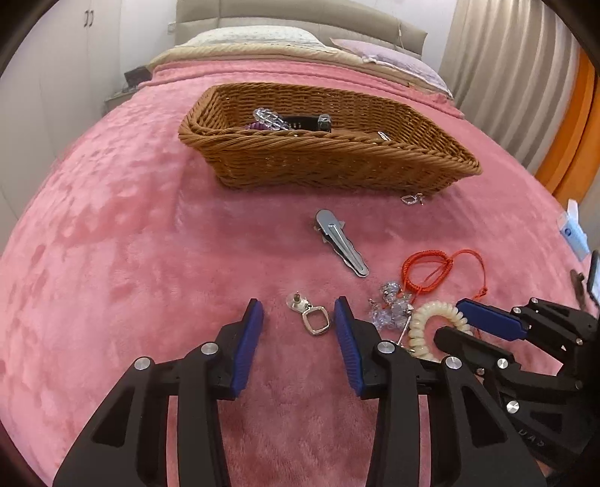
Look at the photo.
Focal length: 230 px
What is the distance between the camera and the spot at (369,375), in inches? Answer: Approximately 2.5 in.
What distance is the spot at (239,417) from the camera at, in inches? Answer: About 3.2 in.
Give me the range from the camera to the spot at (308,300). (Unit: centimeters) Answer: The depth is 12.8 cm.
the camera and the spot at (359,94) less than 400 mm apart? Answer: yes
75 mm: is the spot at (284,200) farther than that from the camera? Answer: yes
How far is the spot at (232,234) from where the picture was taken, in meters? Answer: 0.151 m, roughly.
